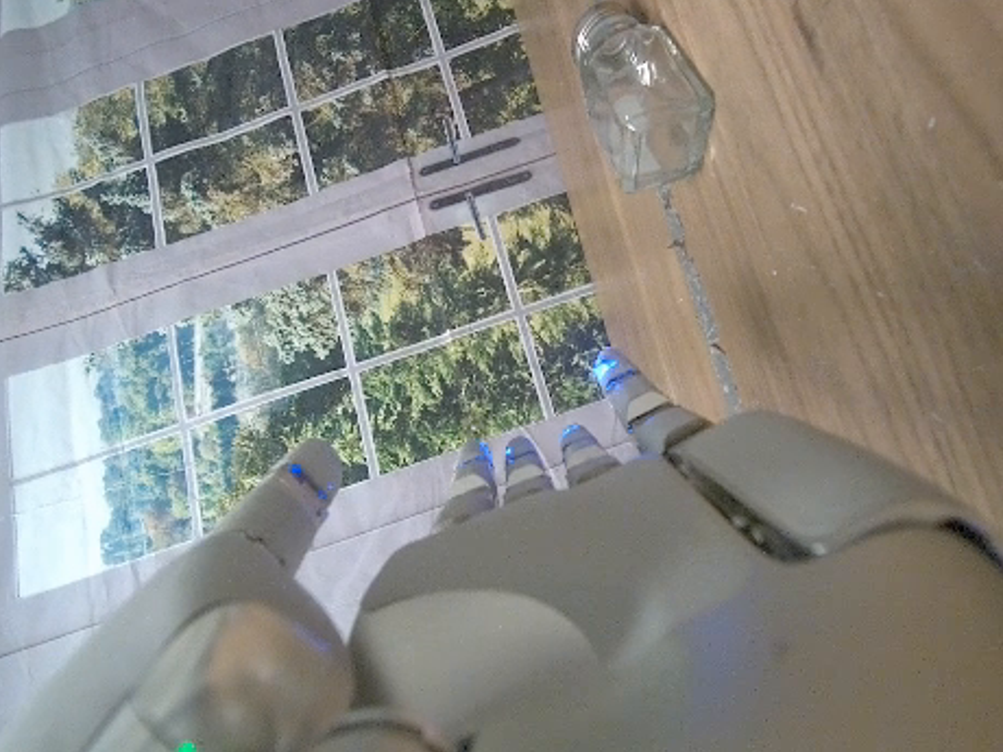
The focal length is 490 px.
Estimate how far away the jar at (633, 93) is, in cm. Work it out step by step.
Real span: about 5.1 cm
Edges: (589, 115), (689, 67)
Apparent span = sqrt((689 - 589)^2 + (115 - 67)^2) = 111 px
Distance from the camera = focal length * real span / apparent span = 490 * 5.1 / 111 = 22.5 cm
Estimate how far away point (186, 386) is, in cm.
56.5
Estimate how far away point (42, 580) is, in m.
0.526
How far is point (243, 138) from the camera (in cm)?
63.3
